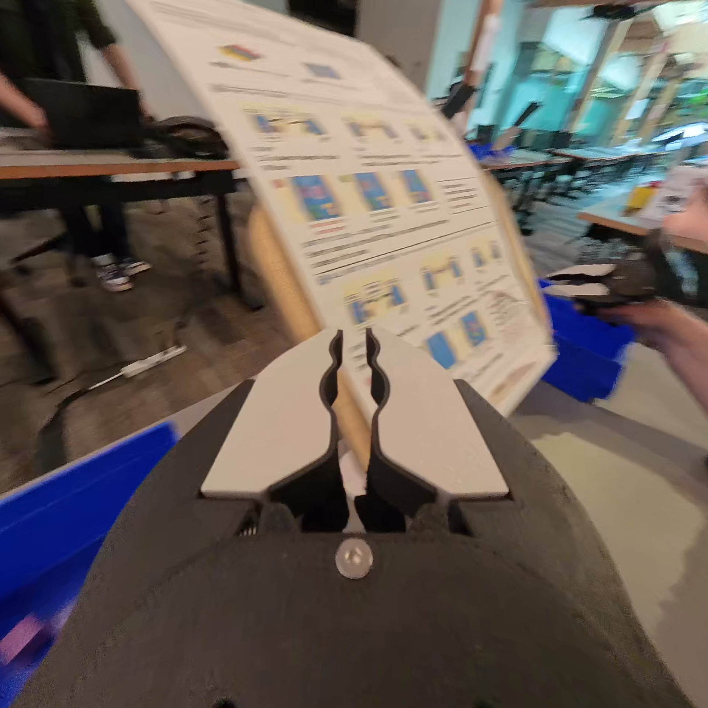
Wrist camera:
point (x=461, y=253) camera distance: 294 mm
the instruction board at pixel (x=364, y=184) camera distance: 236 mm
the purple cube at pixel (x=23, y=636) camera distance: 234 mm
point (x=542, y=250) camera distance: 3339 mm
point (x=442, y=145) camera distance: 319 mm
point (x=255, y=499) camera distance: 62 mm
point (x=530, y=317) z distance from camera: 350 mm
